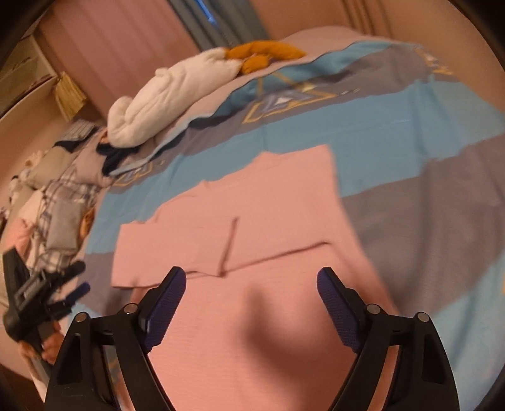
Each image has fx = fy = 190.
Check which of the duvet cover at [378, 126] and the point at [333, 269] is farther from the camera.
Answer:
duvet cover at [378, 126]
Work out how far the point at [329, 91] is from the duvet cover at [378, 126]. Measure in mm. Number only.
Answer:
215
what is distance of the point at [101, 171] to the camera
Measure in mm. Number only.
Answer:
677
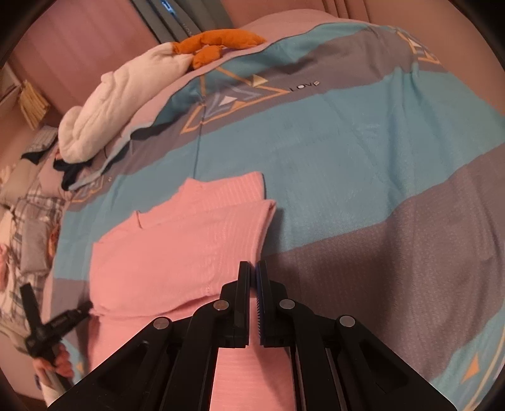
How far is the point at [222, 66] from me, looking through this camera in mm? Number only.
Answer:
335
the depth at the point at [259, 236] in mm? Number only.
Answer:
167
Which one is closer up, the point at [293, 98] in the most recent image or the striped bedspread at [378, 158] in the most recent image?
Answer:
striped bedspread at [378, 158] in the most recent image
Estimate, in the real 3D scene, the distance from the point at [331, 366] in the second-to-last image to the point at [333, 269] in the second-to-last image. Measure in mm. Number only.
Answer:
95
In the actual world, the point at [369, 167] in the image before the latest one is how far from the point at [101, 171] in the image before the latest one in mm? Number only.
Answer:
968
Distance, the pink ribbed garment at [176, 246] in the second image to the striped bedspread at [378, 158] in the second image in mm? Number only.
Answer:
254
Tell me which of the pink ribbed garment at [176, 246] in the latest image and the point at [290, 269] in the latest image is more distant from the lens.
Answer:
pink ribbed garment at [176, 246] in the latest image
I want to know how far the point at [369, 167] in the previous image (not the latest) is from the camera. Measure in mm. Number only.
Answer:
222
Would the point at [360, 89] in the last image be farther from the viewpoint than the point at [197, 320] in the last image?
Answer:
Yes.
